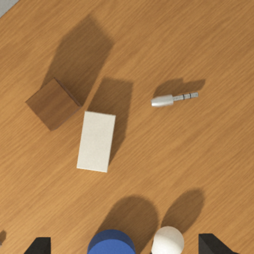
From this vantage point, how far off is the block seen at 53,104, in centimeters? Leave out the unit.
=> 30
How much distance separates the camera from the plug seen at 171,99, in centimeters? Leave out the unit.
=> 33
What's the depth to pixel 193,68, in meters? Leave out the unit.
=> 0.34
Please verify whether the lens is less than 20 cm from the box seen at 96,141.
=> no
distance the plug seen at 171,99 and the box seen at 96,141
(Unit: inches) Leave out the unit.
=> 4
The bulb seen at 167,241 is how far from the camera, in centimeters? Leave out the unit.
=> 32
